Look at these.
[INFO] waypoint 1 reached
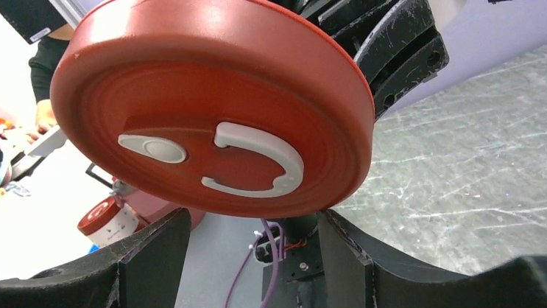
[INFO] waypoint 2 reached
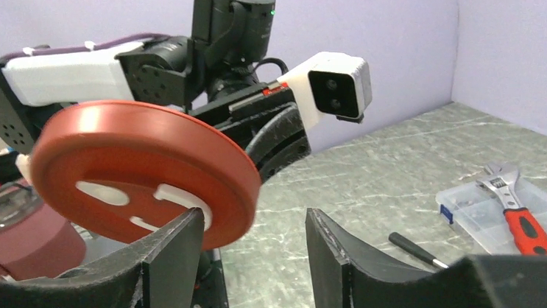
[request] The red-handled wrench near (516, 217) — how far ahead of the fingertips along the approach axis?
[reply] 15.4 centimeters
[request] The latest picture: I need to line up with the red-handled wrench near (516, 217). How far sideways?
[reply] 34.6 centimeters right
